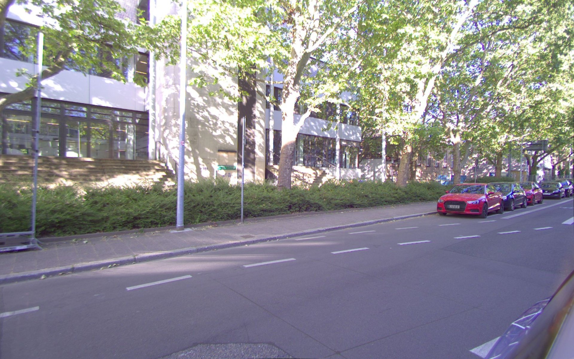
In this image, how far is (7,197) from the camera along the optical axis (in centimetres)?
654

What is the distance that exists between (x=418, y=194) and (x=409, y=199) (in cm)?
143

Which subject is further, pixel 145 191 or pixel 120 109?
pixel 120 109

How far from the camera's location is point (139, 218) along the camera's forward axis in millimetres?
7693

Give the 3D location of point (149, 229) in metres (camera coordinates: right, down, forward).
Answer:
(-3.45, 1.33, 7.65)

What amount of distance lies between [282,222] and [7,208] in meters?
6.61

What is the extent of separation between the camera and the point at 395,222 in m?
10.5

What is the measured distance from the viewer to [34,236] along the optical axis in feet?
19.5

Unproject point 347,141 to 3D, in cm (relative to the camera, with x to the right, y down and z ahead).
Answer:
(718, -367, 3329)

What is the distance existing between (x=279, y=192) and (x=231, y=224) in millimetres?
2700

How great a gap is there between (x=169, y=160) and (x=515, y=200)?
1843 cm

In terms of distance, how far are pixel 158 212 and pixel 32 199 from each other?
2.84 m

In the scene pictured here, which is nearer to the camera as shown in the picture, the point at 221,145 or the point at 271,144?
the point at 221,145

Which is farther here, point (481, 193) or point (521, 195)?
point (521, 195)

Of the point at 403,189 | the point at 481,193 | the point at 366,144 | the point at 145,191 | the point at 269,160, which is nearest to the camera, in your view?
the point at 145,191

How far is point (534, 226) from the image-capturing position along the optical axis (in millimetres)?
9360

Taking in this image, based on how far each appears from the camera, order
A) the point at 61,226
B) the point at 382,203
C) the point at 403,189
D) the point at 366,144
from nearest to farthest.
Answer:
the point at 61,226
the point at 382,203
the point at 403,189
the point at 366,144

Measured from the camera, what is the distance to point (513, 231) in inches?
338

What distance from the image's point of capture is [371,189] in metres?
14.9

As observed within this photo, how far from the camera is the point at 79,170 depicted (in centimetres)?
1291

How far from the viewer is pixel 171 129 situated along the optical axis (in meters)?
16.5

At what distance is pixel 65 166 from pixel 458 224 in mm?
15693

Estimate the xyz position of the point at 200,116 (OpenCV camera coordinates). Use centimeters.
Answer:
(-475, -326, 1696)
